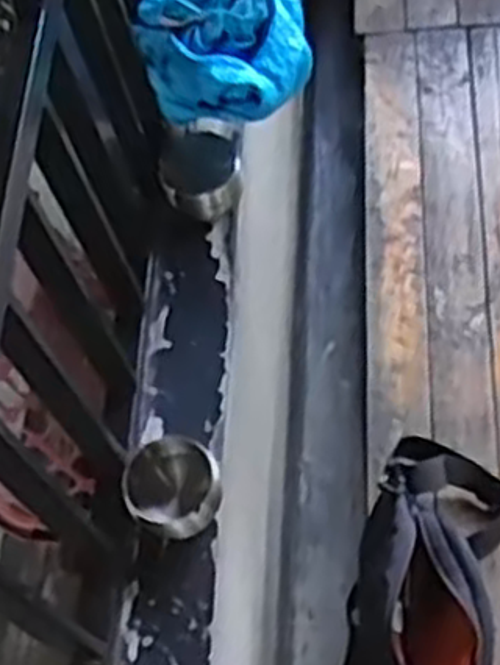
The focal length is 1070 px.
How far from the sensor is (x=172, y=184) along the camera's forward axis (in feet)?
4.017

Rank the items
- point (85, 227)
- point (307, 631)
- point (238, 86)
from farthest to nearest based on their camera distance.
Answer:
1. point (307, 631)
2. point (238, 86)
3. point (85, 227)

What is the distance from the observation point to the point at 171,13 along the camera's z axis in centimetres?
116.7

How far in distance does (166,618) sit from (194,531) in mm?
90

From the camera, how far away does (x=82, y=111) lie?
1.034m

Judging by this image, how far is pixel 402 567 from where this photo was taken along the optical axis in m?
1.177

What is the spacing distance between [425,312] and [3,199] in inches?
31.72

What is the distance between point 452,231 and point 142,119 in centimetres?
55.9

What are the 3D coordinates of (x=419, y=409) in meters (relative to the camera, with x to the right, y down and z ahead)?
(0.230, 0.105, 1.449)

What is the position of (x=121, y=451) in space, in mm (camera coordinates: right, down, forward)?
(-131, 122, 1099)

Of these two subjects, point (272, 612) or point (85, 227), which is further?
point (272, 612)

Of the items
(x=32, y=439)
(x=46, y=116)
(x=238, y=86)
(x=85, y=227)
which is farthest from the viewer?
(x=32, y=439)

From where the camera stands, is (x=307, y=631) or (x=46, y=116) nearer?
(x=46, y=116)

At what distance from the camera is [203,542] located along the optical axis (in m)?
1.100

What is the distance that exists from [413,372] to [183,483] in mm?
480

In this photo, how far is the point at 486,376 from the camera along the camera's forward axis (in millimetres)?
1425

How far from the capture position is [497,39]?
67.20 inches

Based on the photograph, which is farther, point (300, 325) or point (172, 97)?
point (300, 325)

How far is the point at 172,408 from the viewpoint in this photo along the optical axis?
1.173 metres

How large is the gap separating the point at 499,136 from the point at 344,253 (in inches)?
12.03

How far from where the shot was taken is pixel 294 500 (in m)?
1.531

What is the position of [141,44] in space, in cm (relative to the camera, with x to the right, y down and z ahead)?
(-11.9, -31.7, 118.4)

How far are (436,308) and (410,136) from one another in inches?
11.28
